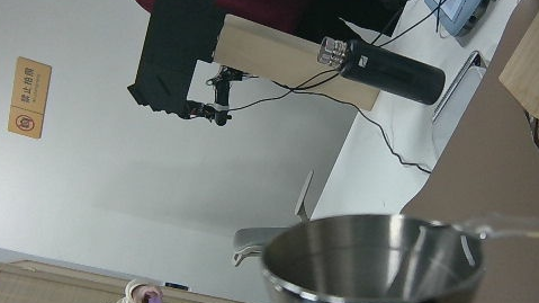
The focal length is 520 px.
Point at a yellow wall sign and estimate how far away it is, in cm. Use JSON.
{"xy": [30, 97], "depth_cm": 250.4}
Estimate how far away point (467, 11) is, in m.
0.87
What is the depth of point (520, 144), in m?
0.50
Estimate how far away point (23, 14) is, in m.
2.35
